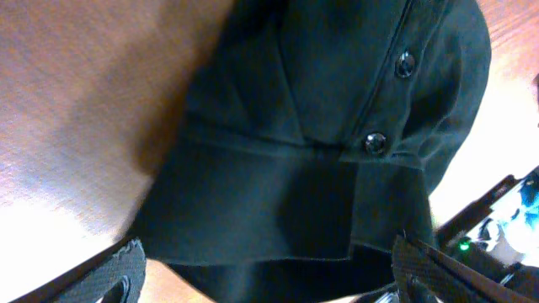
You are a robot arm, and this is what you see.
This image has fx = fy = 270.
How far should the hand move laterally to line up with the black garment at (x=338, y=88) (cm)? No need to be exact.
It comes to 3 cm to the right.
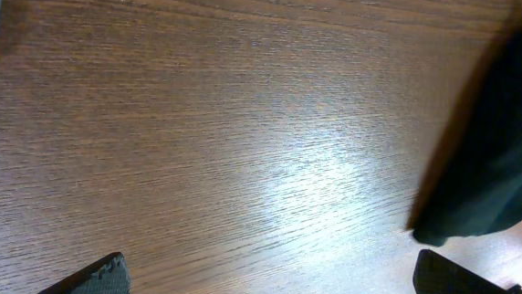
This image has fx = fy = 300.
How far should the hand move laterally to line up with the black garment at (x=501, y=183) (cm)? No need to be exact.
It comes to 21 cm to the right.
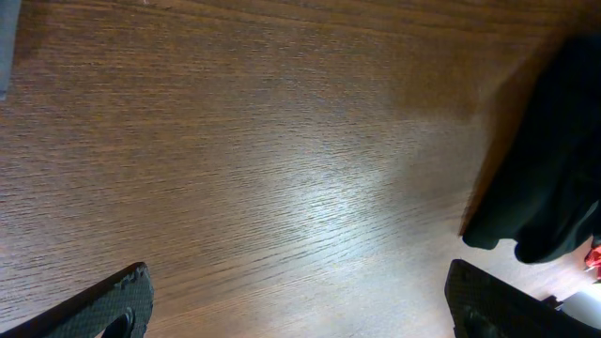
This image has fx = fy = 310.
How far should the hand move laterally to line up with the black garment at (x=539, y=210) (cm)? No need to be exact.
It comes to 22 cm to the right.
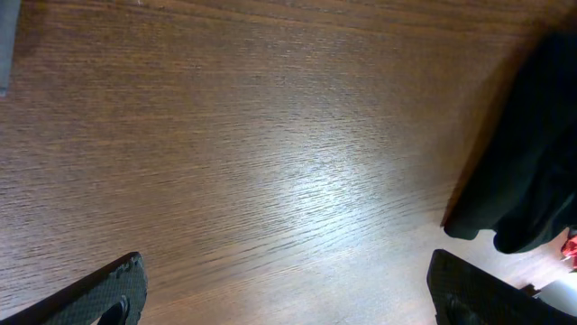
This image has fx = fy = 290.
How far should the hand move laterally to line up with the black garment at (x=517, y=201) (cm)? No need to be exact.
It comes to 23 cm to the right.
